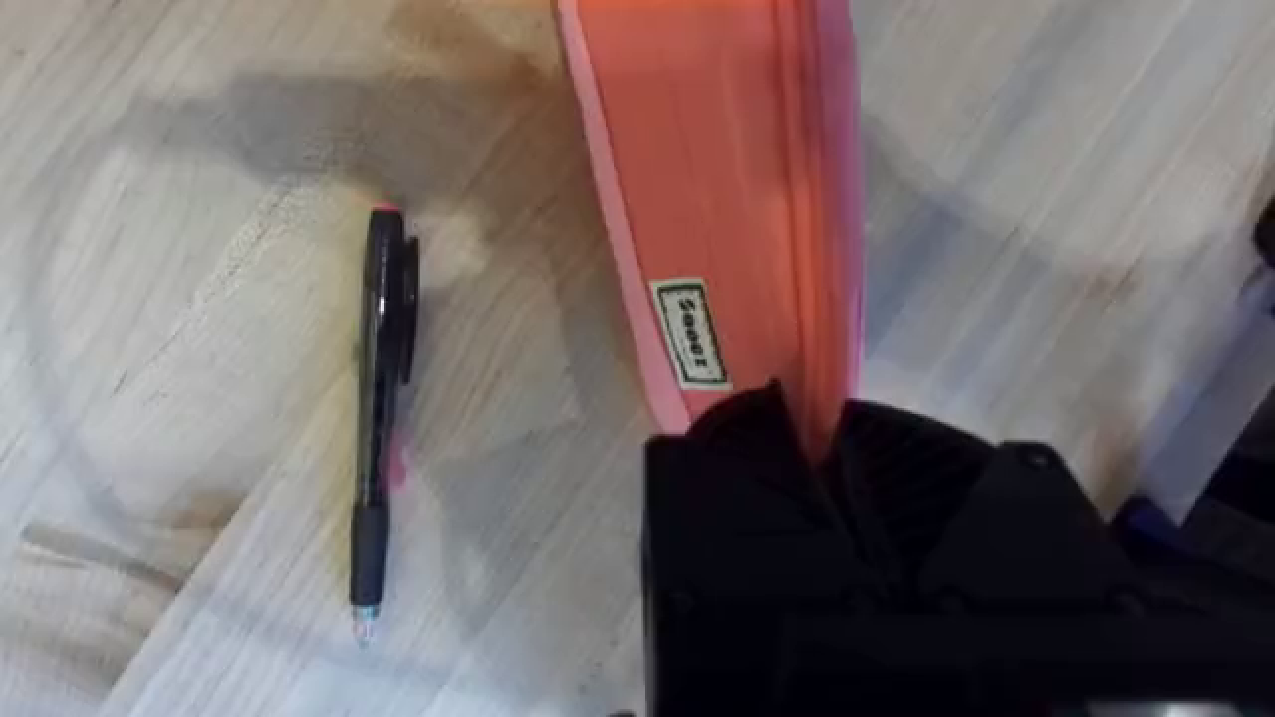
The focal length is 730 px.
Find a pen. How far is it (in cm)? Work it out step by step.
Position in the image: (379, 429)
Endpoints: (375, 619), (394, 209)
Apparent size = √((394 − 375)² + (619 − 209)²) = 410 px
True size ≈ 13.4 cm
Distance from the camera = focal length × true size / apparent size = 730 × 13.4 / 410 = 23.9 cm
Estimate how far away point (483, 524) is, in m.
0.253
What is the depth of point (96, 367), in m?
0.213
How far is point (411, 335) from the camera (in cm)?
23.2
